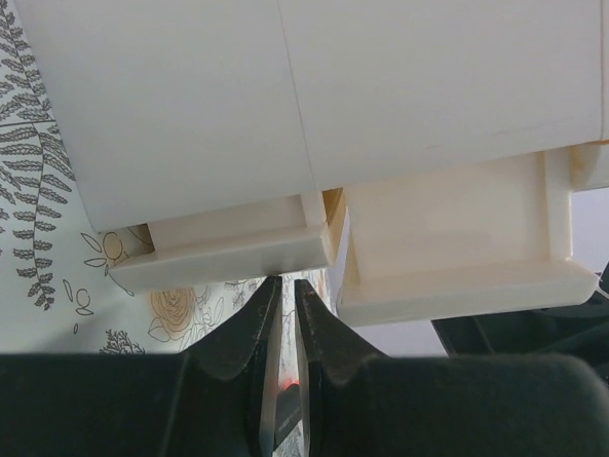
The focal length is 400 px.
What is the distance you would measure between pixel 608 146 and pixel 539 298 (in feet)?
0.171

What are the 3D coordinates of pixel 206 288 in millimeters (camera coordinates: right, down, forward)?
(-52, 32, 214)

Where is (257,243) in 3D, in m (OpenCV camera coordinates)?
(-0.015, 0.005, 0.129)

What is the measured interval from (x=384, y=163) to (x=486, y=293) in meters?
0.059

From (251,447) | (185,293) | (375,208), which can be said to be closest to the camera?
(251,447)

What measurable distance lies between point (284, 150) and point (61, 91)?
0.072 metres

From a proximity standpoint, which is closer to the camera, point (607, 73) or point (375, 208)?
point (607, 73)

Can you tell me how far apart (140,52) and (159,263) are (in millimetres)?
67

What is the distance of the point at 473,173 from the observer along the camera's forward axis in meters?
0.127

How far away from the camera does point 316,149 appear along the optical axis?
0.114 metres

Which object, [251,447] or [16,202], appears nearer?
[251,447]

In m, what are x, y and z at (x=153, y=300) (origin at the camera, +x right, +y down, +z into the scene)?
(-0.062, 0.029, 0.161)

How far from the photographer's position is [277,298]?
0.126m

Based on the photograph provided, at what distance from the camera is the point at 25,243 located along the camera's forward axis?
10.5 cm

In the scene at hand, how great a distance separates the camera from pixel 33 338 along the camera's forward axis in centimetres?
10.3

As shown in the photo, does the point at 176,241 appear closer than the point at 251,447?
No

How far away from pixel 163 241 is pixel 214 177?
0.119ft

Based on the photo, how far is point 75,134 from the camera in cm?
12.4

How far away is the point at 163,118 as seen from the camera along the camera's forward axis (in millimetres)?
119

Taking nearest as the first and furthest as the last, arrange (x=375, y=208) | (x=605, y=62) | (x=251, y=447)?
(x=251, y=447) < (x=605, y=62) < (x=375, y=208)

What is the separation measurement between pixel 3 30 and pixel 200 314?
138 mm

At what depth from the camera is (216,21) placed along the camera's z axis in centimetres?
11.0

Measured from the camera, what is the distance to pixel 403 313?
0.144m
